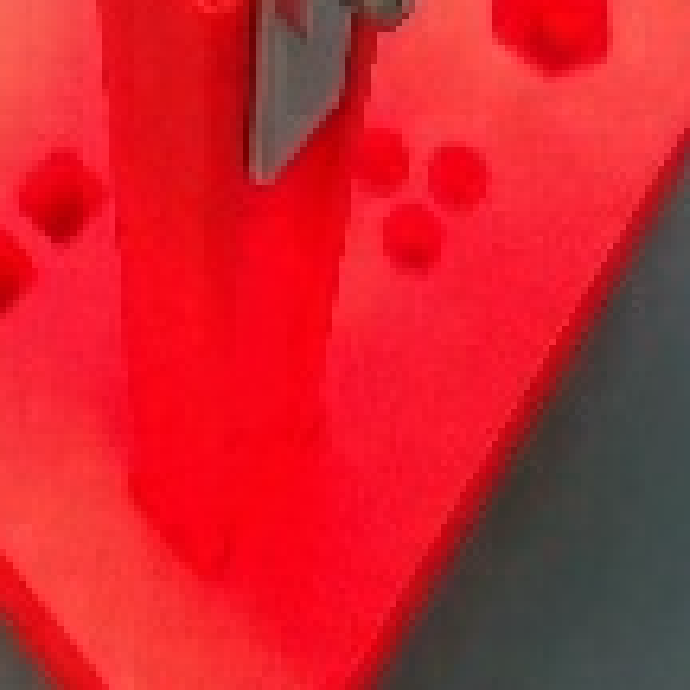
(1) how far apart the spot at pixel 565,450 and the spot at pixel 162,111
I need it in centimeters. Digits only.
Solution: 18.6
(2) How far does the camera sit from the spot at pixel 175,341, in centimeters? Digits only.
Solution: 16.4
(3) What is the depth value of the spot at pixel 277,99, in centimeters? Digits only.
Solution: 13.2
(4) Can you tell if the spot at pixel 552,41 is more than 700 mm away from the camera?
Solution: No.
